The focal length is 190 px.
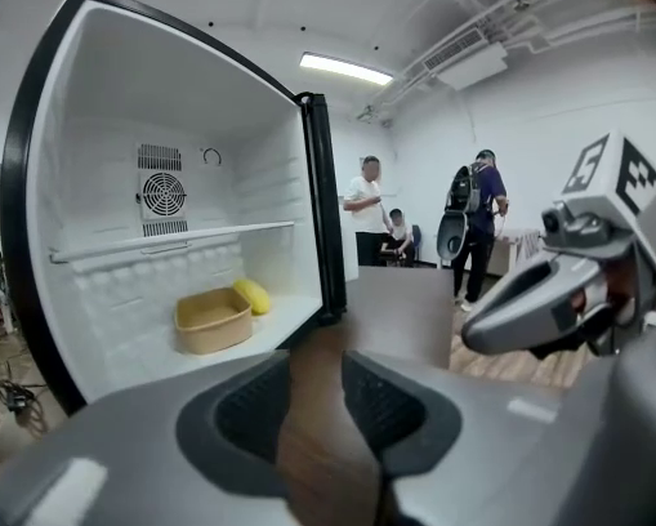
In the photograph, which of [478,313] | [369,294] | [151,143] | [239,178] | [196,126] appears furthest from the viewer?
[369,294]

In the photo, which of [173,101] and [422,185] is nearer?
[173,101]

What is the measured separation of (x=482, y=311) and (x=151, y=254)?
18.62 inches

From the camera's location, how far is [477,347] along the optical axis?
0.116 meters

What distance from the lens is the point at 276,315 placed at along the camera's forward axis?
0.361m

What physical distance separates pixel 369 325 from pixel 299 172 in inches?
13.75

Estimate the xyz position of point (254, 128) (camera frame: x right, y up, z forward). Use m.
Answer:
(-0.158, 0.298, 0.356)

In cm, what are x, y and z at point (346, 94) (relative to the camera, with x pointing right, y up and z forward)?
(37.4, 301.8, 282.1)

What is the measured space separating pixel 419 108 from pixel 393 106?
0.553m

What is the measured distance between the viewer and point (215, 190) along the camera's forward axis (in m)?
0.393

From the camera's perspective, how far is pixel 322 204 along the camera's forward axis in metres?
0.376

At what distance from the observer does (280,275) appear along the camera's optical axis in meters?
0.435

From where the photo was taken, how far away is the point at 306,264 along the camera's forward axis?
0.406 metres

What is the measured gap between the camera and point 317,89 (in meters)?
2.599

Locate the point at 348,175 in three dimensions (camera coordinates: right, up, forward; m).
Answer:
(0.413, 1.676, 3.546)

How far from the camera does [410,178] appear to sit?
3.711m

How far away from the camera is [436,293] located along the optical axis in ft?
1.733

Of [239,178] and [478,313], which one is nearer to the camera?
[478,313]

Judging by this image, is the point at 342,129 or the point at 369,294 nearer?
the point at 369,294

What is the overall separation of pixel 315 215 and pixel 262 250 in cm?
15.5

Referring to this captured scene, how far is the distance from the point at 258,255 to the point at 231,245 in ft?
0.247

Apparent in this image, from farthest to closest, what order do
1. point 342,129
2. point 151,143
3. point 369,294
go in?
point 342,129 → point 369,294 → point 151,143

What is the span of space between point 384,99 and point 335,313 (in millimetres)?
4173
